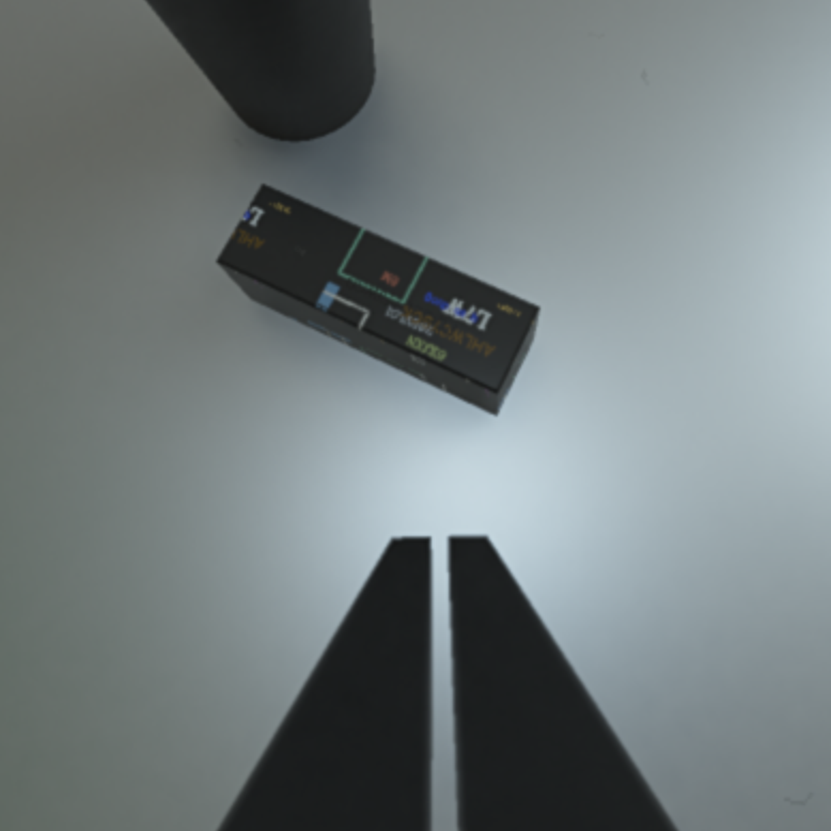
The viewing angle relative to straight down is 11°.
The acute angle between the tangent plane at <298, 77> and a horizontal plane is 84°.
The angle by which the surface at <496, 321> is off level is 0°.
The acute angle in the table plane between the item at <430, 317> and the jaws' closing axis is 28°.
